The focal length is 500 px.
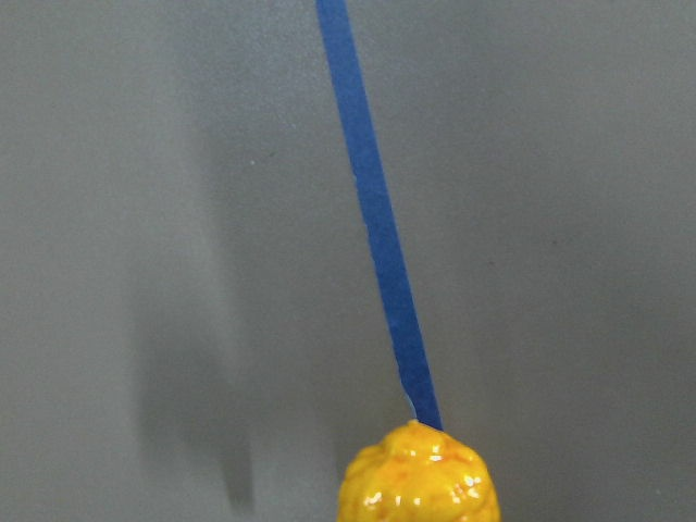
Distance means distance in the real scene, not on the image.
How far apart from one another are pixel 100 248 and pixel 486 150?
0.136m

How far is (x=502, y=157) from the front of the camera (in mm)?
167

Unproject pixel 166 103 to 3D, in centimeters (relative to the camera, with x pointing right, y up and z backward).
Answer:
(-6.2, 5.4, -17.4)

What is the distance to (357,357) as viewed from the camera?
0.168 m

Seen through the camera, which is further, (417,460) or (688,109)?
(688,109)

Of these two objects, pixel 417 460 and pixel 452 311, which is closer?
pixel 417 460

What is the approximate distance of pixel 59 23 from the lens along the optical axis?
0.583ft

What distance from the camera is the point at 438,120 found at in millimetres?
168

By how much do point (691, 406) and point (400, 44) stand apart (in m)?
0.151

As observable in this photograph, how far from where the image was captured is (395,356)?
0.167 m

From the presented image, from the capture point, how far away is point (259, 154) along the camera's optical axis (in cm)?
17.2

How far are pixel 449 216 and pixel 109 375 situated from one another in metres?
0.127

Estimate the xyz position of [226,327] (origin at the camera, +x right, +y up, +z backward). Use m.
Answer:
(-0.040, -0.023, -0.171)

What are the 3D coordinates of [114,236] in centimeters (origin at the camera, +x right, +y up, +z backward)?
(-8.0, 0.8, -17.4)

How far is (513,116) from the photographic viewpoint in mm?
167

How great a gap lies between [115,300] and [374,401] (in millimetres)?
95

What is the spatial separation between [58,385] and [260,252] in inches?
3.30

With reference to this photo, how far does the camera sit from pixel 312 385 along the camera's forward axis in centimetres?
16.8

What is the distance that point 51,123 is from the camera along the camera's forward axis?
0.177m

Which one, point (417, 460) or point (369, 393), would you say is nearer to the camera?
point (417, 460)

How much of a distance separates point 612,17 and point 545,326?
10.4 centimetres
